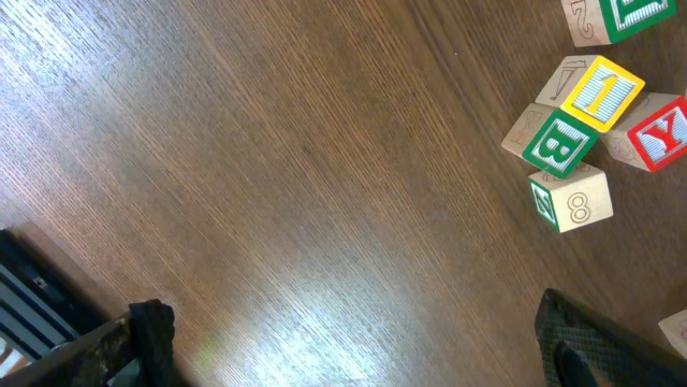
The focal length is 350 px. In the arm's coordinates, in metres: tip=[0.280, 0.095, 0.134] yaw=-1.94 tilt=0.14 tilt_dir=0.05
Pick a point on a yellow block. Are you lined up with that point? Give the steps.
Yellow block: at (607, 89)
Spot straight below the gripper: (355, 175)
Gap right in the picture ≈ 0.129 m
Gap up in the picture ≈ 0.058 m
Picture right, in the arm's axes = (cos(yaw), sin(yaw)) = (cos(-1.94), sin(-1.94)) = (-0.361, -0.933)
Picture up, in the arm's axes = (-sin(yaw), cos(yaw)) = (0.933, -0.361)
Move = gap right × picture right + gap up × picture up = 0.129 × (-0.361, -0.933) + 0.058 × (0.933, -0.361) = (0.008, -0.141) m
Target = tip + move = (0.280, 0.095) + (0.008, -0.141) = (0.288, -0.046) m
Length of the move = √(0.008² + (-0.141)²) = 0.141 m
Lined up (within 0.02 m)? 0.141 ≥ 0.02, so no
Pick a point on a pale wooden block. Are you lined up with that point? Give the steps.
Pale wooden block: at (535, 114)
Spot straight below the gripper: (355, 175)
Gap right in the picture ≈ 0.102 m
Gap up in the picture ≈ 0.044 m
Picture right, in the arm's axes = (cos(yaw), sin(yaw)) = (cos(-1.94), sin(-1.94)) = (-0.361, -0.933)
Picture up, in the arm's axes = (-sin(yaw), cos(yaw)) = (0.933, -0.361)
Move = gap right × picture right + gap up × picture up = 0.102 × (-0.361, -0.933) + 0.044 × (0.933, -0.361) = (0.004, -0.111) m
Target = tip + move = (0.280, 0.095) + (0.004, -0.111) = (0.284, -0.016) m
Length of the move = √(0.004² + (-0.111)²) = 0.111 m
Lined up (within 0.02 m)? 0.111 ≥ 0.02, so no
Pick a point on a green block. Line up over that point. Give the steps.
Green block: at (561, 143)
Spot straight below the gripper: (355, 175)
Gap right in the picture ≈ 0.112 m
Gap up in the picture ≈ 0.029 m
Picture right, in the arm's axes = (cos(yaw), sin(yaw)) = (cos(-1.94), sin(-1.94)) = (-0.361, -0.933)
Picture up, in the arm's axes = (-sin(yaw), cos(yaw)) = (0.933, -0.361)
Move = gap right × picture right + gap up × picture up = 0.112 × (-0.361, -0.933) + 0.029 × (0.933, -0.361) = (-0.013, -0.115) m
Target = tip + move = (0.280, 0.095) + (-0.013, -0.115) = (0.267, -0.020) m
Length of the move = √((-0.013)² + (-0.115)²) = 0.116 m
Lined up already (within 0.02 m)? 0.116 ≥ 0.02, so no
